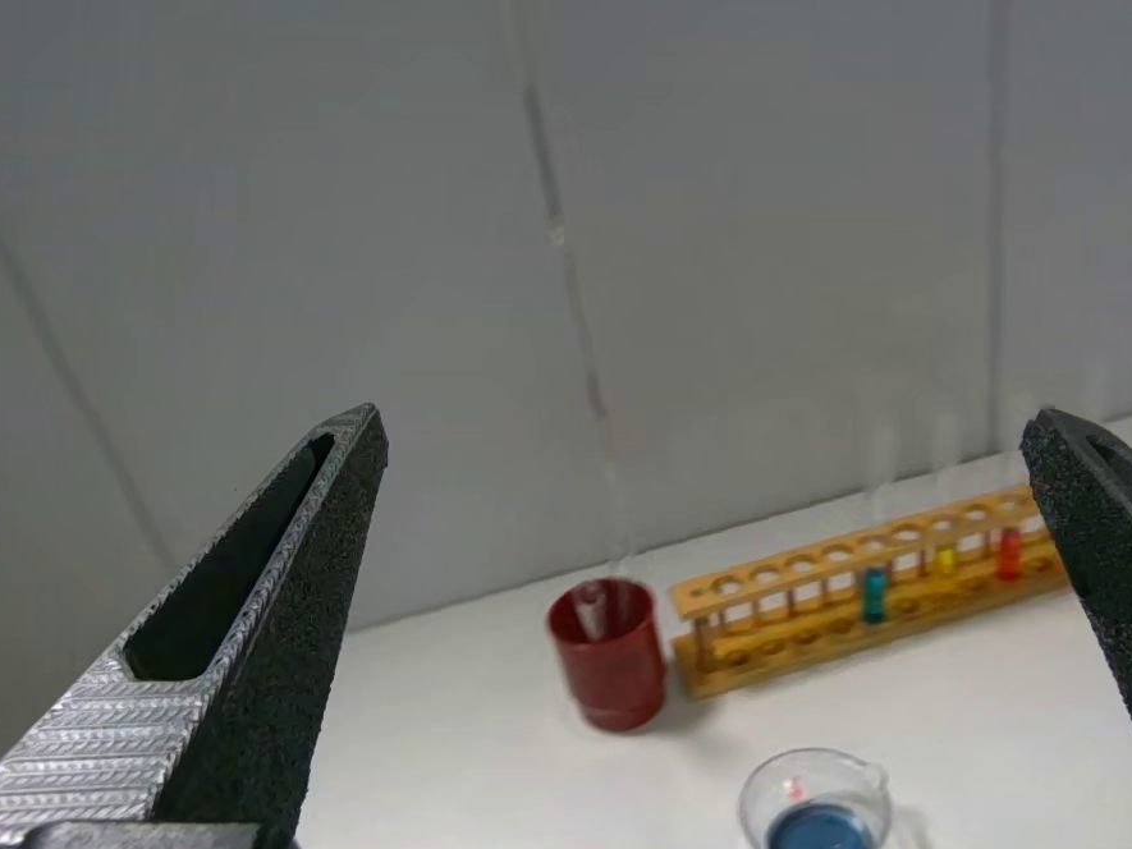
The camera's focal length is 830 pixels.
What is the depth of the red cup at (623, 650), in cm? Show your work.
Actual span ~ 7.1 cm
Opposite edges: (562, 671), (658, 639)
Span in pixels = sqrt((658 - 562)**2 + (671 - 639)**2) = 101 px
Distance from the camera = focal length * actual span / span in pixels = 830 * 7.1 / 101 = 58.3 cm
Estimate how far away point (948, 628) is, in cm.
63.4
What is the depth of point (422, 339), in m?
0.69
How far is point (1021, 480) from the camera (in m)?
0.79
